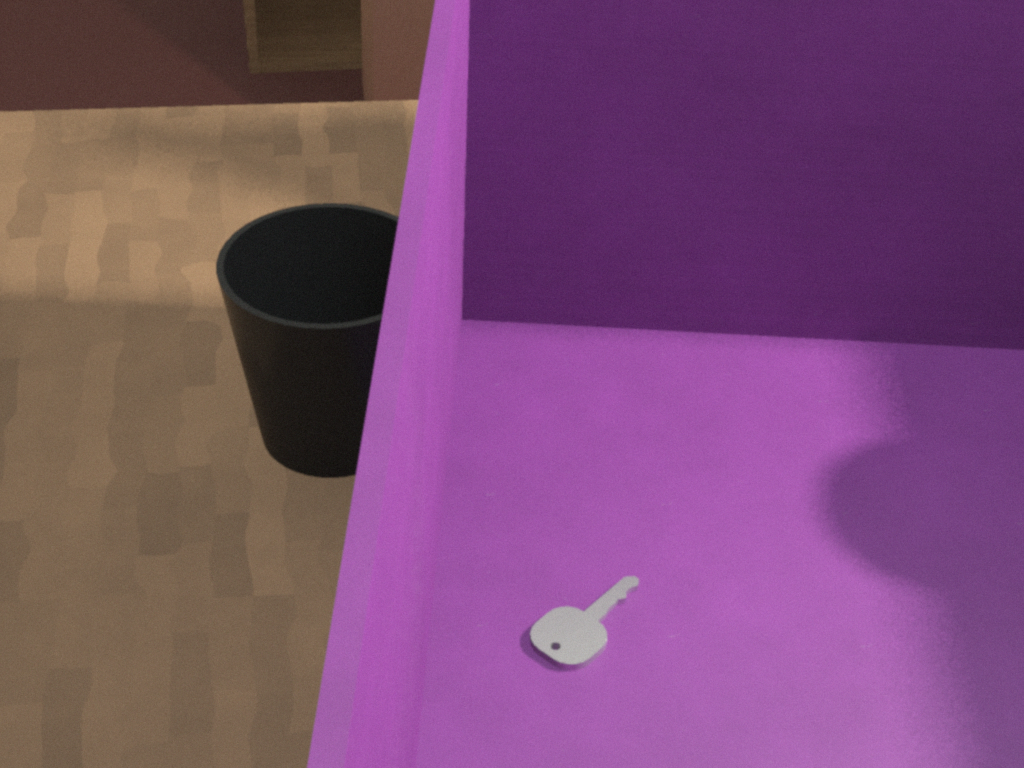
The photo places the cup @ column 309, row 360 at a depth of 648 millimeters.
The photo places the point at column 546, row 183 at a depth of 737 millimeters.
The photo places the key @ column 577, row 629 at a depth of 628 millimeters.
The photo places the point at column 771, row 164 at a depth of 726 millimeters.
